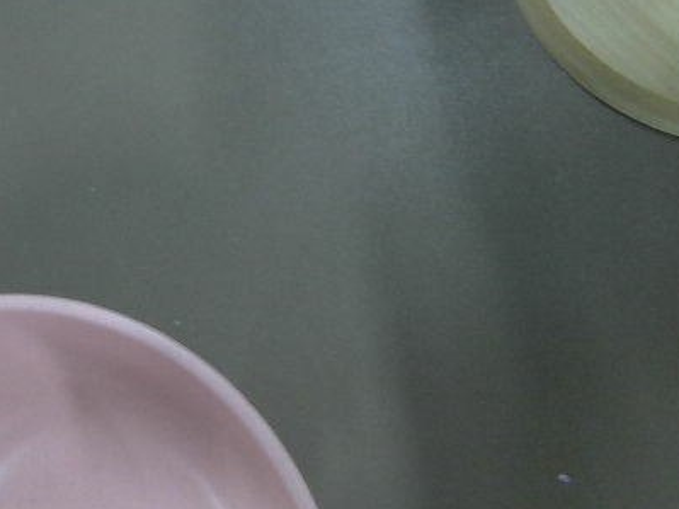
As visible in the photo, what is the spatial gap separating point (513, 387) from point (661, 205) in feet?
0.23

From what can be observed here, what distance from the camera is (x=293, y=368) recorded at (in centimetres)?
25.0

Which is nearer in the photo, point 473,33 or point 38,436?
point 38,436

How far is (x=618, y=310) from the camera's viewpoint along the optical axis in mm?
240

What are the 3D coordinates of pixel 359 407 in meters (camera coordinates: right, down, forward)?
(0.006, 0.047, 0.245)

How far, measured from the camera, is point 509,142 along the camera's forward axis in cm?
25.2

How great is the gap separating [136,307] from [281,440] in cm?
6.5

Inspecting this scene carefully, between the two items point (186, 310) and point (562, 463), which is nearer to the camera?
point (562, 463)

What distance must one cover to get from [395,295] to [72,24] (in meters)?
0.15

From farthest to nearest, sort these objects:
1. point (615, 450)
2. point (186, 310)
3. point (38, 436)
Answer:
point (186, 310)
point (615, 450)
point (38, 436)

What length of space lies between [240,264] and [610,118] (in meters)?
0.12

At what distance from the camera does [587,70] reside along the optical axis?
0.806 feet

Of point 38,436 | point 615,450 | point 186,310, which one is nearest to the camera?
point 38,436

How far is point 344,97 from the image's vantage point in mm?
262

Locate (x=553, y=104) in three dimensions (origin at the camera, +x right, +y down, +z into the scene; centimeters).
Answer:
(6.7, -4.7, 25.2)

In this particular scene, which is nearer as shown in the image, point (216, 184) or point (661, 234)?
point (661, 234)

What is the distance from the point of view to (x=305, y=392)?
248mm

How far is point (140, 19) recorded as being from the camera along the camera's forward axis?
0.28 meters

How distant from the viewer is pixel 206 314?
25.6 cm

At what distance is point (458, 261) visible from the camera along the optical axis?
24.8 cm

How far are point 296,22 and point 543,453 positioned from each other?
0.521ft

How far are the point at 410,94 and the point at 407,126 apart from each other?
0.037 ft

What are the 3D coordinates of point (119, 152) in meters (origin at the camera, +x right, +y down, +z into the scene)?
(-0.077, -0.036, 0.270)
